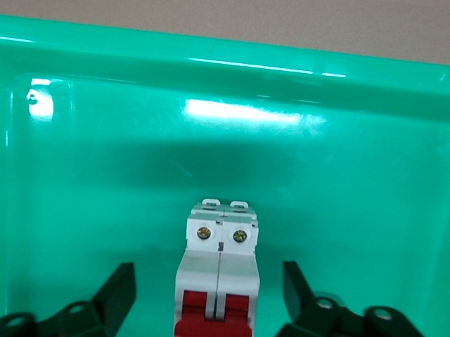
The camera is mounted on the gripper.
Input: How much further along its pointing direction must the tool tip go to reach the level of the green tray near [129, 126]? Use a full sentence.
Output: In the gripper's forward direction, the gap from the tips to the green tray near [129, 126] measures 16mm.
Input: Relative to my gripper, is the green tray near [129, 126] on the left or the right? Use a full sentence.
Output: For alignment with the green tray near [129, 126], the direction of travel is left.
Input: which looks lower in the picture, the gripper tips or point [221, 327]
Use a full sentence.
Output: In the picture, point [221, 327] appears lower than the gripper tips.
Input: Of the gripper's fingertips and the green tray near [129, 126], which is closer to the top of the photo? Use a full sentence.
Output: The green tray near [129, 126] is nearer the top of the photo than the gripper's fingertips.
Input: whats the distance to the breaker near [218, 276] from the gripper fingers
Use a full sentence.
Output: The Euclidean distance from the gripper fingertips to the breaker near [218, 276] is 49mm.
